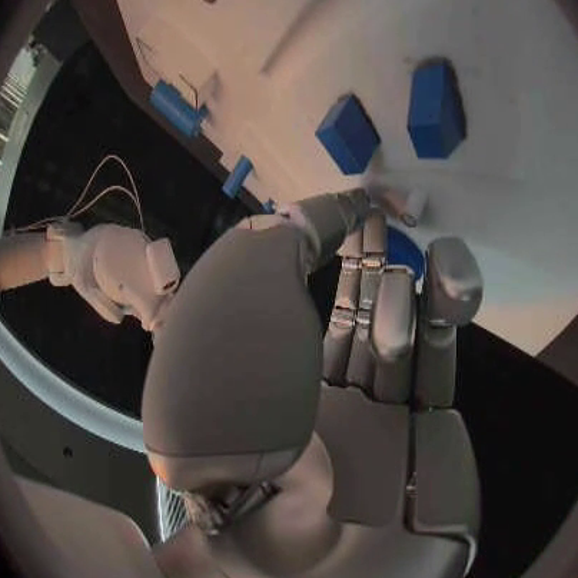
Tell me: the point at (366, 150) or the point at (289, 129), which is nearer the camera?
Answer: point at (366, 150)
